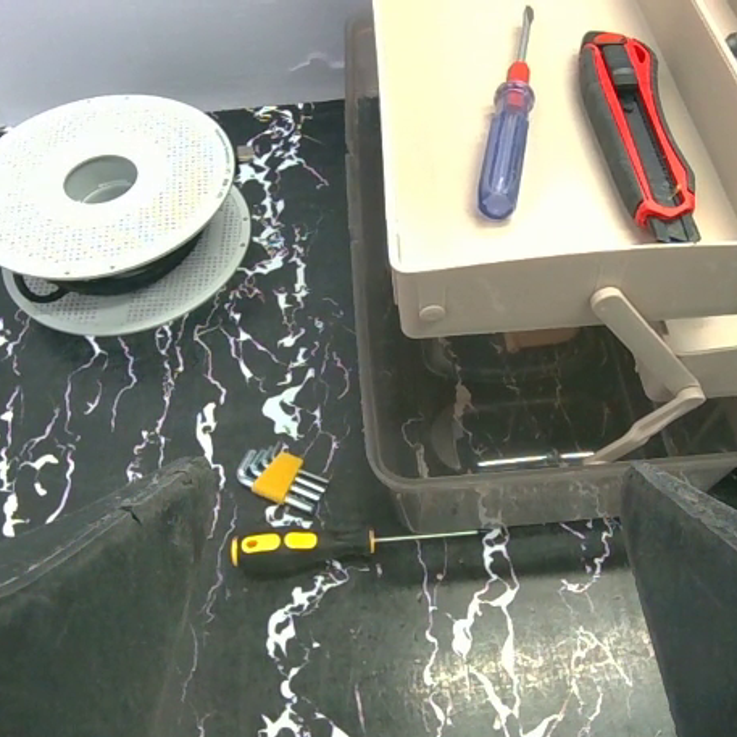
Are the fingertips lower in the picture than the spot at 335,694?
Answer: no
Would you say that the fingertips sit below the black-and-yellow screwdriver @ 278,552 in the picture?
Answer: no
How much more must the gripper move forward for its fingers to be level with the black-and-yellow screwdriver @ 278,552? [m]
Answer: 0.108 meters
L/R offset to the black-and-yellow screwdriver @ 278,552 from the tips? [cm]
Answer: 8.3 centimeters left
